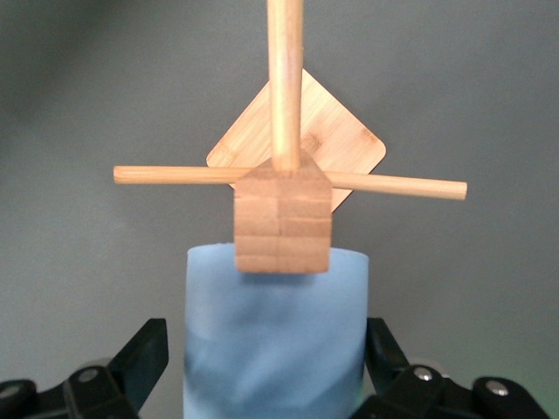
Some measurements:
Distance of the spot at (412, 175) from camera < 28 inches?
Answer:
yes
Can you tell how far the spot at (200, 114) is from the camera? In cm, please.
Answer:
41.5 centimeters
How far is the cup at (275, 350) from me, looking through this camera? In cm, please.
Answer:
12.1 centimeters
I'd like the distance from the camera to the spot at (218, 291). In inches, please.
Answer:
4.9 inches
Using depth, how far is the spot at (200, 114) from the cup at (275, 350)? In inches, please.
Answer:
13.9 inches
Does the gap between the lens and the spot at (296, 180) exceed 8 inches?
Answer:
no
